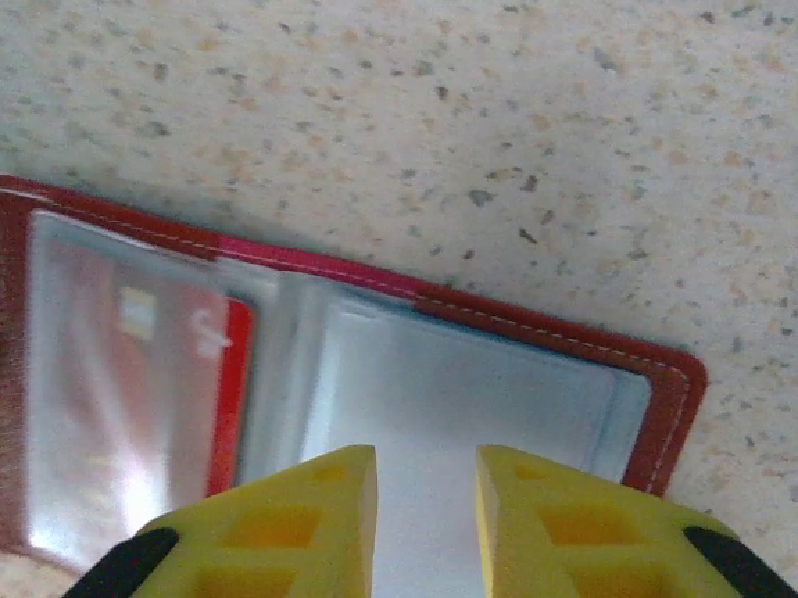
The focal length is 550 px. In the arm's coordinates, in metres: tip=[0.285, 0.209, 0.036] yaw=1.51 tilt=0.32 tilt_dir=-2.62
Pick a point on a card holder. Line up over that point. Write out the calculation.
Card holder: at (333, 354)
Going straight down, the gripper lands at: (445, 408)
Gap right in the picture ≈ -0.025 m
Gap up in the picture ≈ 0.012 m
Picture right, in the arm's axes = (cos(yaw), sin(yaw)) = (cos(1.51), sin(1.51)) = (0.061, 0.998)
Picture up, in the arm's axes = (-sin(yaw), cos(yaw)) = (-0.998, 0.061)
Move = gap right * picture right + gap up * picture up = -0.025 * (0.061, 0.998) + 0.012 * (-0.998, 0.061) = (-0.014, -0.024) m
Goal = tip + move = (0.285, 0.209) + (-0.014, -0.024) = (0.271, 0.185) m
Length of the move = sqrt((-0.014)^2 + (-0.024)^2) = 0.028 m
Already lined up (within 0.02 m)? 0.028 >= 0.02, so no
